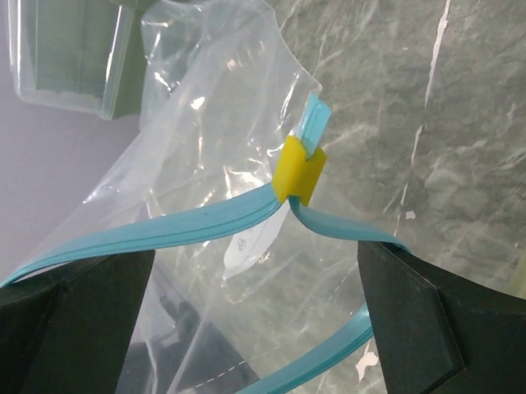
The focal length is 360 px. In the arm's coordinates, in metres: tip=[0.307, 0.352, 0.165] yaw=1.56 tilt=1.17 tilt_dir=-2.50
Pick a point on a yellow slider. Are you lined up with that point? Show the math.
Yellow slider: at (299, 171)
Going straight down, the gripper lands at: (446, 217)
Offset right in the image: about 0.042 m (measured in the arm's xy plane; from this camera angle, the point appears left of the landing spot)
Offset up in the image: about 0.027 m
Image right, in the arm's axes = (cos(yaw), sin(yaw)) = (cos(1.56), sin(1.56)) = (0.011, 1.000)
Image up, in the arm's axes = (-sin(yaw), cos(yaw)) = (-1.000, 0.011)
Move = offset right * image right + offset up * image up = 0.042 * (0.011, 1.000) + 0.027 * (-1.000, 0.011) = (-0.027, 0.042) m
Goal = tip + move = (0.307, 0.352) + (-0.027, 0.042) = (0.280, 0.394) m
Distance to move = sqrt((-0.027)^2 + 0.042^2) = 0.050 m
Lined up (within 0.02 m)? 0.050 >= 0.02, so no
